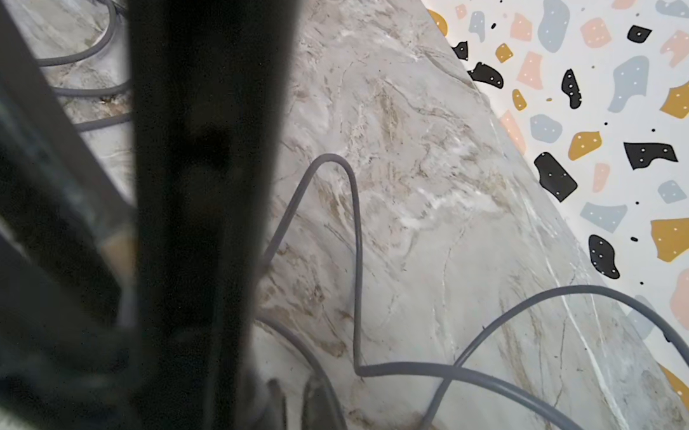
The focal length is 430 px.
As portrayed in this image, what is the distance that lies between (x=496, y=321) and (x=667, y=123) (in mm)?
282

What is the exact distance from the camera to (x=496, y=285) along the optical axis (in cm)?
42.1

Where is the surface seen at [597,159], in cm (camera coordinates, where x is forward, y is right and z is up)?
(53.5, 29.2, 6.5)

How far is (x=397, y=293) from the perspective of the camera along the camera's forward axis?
350mm

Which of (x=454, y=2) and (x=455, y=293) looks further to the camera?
(x=454, y=2)

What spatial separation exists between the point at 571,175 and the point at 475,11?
237 mm

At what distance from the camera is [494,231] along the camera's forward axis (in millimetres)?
457

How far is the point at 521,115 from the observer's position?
1.911ft

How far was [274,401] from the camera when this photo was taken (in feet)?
0.266

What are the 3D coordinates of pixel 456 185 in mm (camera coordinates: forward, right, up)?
(457, 113, 31)

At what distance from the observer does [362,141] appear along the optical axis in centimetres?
40.2

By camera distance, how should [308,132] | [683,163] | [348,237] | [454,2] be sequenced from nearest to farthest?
1. [348,237]
2. [308,132]
3. [683,163]
4. [454,2]

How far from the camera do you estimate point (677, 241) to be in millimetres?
504

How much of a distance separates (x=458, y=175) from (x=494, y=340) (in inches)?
6.18

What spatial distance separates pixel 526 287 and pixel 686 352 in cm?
21.4

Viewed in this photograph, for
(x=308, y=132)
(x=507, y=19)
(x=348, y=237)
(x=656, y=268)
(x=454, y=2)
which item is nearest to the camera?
(x=348, y=237)

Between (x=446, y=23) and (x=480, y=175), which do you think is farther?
(x=446, y=23)

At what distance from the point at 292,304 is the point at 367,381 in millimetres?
69

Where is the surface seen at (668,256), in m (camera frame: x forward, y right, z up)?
(0.513, 0.343, -0.037)

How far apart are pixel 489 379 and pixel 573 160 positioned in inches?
12.19

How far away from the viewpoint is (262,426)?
0.070m

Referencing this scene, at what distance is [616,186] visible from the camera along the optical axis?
1.734ft

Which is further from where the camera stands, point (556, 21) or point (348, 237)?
point (556, 21)
